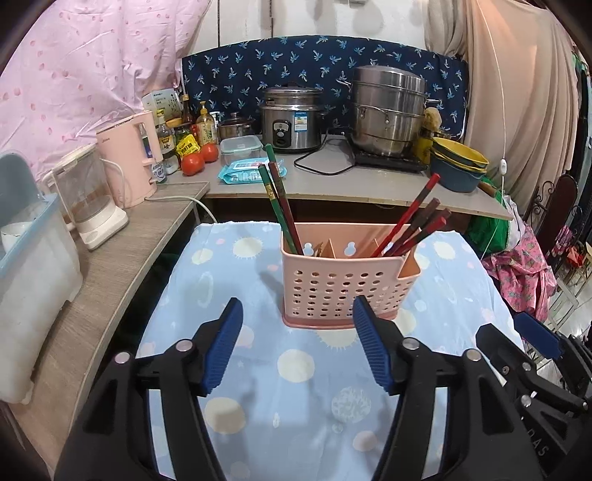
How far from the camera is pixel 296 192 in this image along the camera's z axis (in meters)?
0.607

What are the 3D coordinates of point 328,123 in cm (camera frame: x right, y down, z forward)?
(16.2, -58.7, 103.4)

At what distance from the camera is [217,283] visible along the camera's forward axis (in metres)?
0.378

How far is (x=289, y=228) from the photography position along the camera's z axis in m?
0.266

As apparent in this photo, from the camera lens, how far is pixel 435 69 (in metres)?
0.707

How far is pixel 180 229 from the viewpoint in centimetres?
52.8

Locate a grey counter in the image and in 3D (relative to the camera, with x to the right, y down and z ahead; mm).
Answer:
[370,184], at (223, -167, 652)

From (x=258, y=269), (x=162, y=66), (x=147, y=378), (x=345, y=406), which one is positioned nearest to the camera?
(x=147, y=378)

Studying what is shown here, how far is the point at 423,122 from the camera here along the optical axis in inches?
29.37

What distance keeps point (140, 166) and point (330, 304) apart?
59.7cm

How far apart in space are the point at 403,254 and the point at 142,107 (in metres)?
1.121

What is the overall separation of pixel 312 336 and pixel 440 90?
3.849ft

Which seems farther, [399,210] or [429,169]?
[429,169]

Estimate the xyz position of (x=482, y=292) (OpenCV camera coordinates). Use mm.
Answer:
(397, 113, 356)

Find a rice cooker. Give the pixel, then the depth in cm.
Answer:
(291,120), 74.5 cm

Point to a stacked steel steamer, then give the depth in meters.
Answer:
(389, 110), 0.616 meters

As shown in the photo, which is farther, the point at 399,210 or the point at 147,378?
the point at 399,210

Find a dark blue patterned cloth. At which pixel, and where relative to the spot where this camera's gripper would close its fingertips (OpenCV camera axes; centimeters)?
(315, 62), offset (8.5, -84.4, 67.5)

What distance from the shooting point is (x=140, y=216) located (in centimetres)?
48.1

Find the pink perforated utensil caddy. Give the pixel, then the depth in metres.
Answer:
(346, 285), 0.265 metres

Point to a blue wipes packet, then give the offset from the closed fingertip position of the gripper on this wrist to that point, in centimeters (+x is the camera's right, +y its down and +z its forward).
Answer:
(248,170), offset (-14.2, -23.8, 50.5)

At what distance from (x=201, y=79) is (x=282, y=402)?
4.271 ft

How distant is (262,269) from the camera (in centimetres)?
40.8
